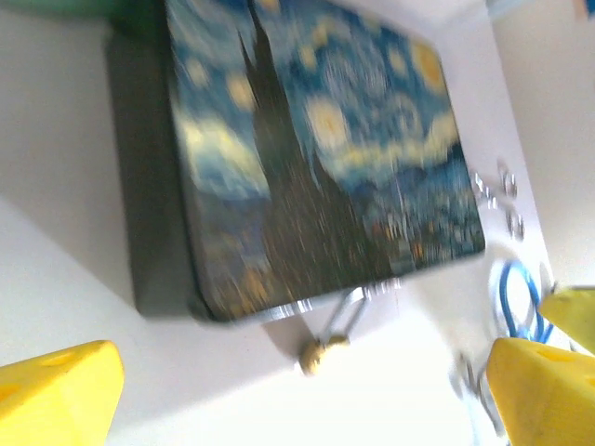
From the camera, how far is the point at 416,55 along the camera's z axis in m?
0.275

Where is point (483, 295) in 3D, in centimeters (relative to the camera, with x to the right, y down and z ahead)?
(22.9, 9.0, 44.8)

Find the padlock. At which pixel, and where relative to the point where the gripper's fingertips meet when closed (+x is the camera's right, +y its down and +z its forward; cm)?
[321, 351], offset (1.4, 5.1, 14.9)

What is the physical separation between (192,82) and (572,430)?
15.6 centimetres

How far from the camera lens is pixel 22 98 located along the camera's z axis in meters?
0.182

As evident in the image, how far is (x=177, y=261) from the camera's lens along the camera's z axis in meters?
0.136

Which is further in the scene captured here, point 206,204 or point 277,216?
point 277,216

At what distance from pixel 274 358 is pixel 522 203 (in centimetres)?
54.1

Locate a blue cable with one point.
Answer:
(516,297)

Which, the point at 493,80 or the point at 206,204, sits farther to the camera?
the point at 493,80

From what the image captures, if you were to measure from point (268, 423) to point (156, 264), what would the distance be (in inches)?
4.87

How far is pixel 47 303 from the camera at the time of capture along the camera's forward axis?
0.171 metres

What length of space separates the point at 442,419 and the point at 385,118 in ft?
0.957

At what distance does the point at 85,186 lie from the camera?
19.2 centimetres

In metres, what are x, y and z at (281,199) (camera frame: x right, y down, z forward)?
(-0.008, -0.010, 0.165)

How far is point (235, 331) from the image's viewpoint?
23.0cm

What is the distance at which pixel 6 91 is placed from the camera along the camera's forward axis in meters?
0.178

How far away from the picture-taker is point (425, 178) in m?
0.247

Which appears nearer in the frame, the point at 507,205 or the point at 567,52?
the point at 507,205
